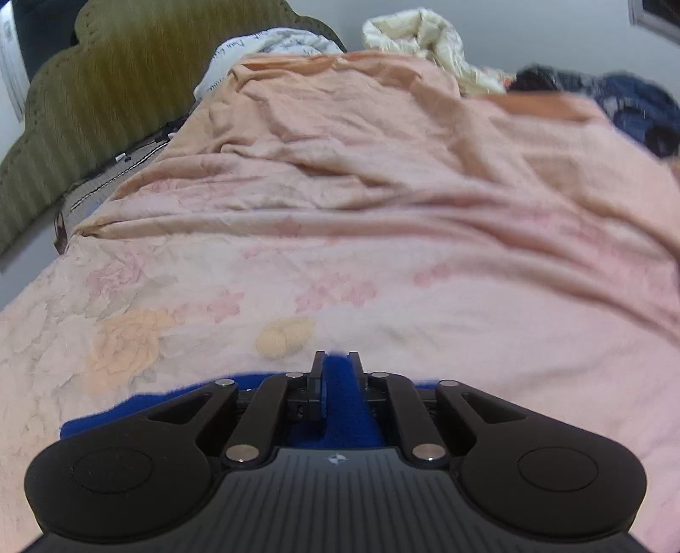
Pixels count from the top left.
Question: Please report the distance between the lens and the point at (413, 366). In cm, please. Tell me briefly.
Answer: 16.5 cm, roughly.

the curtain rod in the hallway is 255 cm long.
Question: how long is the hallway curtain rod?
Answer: the hallway curtain rod is 255 cm long.

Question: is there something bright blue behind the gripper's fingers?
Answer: yes, there's some bright blue fabric just behind them.

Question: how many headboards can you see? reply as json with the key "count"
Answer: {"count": 1}

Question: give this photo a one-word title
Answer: bedroom

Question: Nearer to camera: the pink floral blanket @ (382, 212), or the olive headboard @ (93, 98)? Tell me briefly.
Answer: The pink floral blanket, I think.

